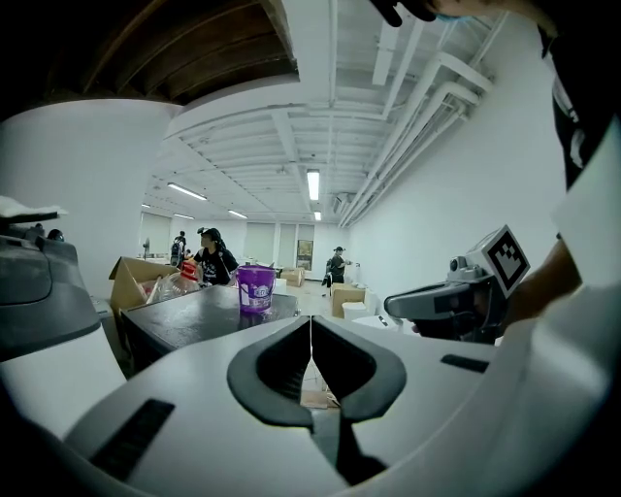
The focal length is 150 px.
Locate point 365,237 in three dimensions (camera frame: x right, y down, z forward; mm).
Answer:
(1500, -280, 3783)

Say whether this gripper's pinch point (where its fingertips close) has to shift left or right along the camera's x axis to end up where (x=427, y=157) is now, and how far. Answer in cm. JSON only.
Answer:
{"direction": "right", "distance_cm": 134.6}

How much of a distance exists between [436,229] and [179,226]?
6600 mm

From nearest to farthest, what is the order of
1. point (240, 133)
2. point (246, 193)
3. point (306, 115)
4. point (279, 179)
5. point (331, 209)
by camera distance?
point (306, 115) → point (240, 133) → point (279, 179) → point (246, 193) → point (331, 209)

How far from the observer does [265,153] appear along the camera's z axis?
210.4cm

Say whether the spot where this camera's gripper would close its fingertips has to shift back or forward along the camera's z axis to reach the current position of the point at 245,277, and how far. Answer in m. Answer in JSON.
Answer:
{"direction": "forward", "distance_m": 0.422}

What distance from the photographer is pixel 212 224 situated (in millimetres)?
4816

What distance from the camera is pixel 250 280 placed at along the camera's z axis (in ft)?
1.740

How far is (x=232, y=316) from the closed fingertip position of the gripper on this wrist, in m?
0.494

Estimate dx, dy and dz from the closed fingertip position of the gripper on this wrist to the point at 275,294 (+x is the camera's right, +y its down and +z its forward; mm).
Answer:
(-199, 209, 679)

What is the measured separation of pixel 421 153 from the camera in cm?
135.2

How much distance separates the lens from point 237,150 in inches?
78.14

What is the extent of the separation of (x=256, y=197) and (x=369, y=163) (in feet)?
10.799

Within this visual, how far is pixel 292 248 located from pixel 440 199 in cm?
416.2

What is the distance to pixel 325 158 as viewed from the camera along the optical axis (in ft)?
7.168

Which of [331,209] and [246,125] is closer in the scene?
[246,125]

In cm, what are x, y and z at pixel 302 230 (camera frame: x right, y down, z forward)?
(-23.7, -57.7, 487.1)

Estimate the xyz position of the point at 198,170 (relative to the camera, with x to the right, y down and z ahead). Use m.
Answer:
(-2.225, -1.558, 2.335)

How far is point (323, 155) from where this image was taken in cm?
211.2

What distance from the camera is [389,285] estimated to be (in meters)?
2.210

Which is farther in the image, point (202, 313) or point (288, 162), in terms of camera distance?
point (288, 162)

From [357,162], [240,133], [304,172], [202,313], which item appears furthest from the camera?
[304,172]

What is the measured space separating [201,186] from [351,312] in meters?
4.608

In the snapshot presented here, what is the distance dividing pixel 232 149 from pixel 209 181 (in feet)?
5.166

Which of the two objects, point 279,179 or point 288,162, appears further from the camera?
point 279,179

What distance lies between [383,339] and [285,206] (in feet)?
16.166

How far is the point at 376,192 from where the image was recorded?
8.807 ft
